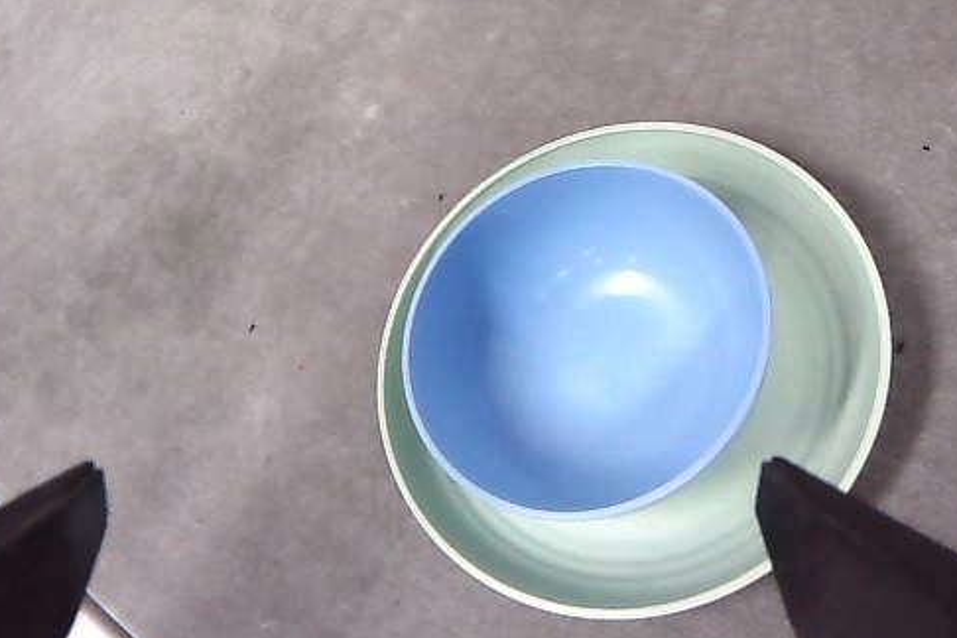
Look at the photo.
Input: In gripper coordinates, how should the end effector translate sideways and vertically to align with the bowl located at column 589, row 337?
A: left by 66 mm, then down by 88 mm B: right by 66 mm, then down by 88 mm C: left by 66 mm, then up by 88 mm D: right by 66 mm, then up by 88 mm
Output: B
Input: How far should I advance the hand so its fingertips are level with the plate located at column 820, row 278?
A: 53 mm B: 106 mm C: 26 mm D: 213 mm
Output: D
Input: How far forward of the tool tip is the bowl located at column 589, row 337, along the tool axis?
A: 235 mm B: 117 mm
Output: A
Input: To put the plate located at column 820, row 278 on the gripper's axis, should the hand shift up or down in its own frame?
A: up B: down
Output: B
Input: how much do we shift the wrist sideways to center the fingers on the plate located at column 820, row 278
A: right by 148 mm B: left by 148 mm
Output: A
